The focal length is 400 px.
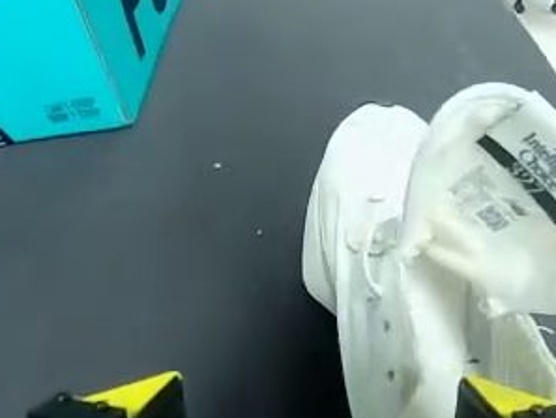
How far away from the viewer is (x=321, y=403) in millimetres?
197

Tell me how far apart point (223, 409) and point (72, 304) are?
12.1 centimetres

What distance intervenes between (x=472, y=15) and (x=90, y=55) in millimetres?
397

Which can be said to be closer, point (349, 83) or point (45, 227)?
point (45, 227)

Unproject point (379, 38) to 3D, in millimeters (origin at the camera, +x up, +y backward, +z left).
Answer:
(166, -346, -93)

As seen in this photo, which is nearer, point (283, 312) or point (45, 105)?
point (283, 312)

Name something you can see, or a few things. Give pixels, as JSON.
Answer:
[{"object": "shoe", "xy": [457, 366]}]

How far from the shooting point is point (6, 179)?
0.928ft

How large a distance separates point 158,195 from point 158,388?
0.627 ft

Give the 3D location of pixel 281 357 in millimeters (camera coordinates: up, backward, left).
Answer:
(-83, -211, -1)

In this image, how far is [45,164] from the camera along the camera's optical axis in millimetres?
287

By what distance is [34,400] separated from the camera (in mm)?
197

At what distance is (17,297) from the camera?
0.231 m

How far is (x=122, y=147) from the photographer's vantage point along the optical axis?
289 mm

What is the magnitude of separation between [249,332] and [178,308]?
4.6 cm

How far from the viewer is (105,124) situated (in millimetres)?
291

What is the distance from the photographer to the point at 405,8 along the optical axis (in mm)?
377

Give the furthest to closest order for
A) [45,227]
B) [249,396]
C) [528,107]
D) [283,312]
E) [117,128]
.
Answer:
[117,128] > [45,227] > [283,312] > [249,396] > [528,107]
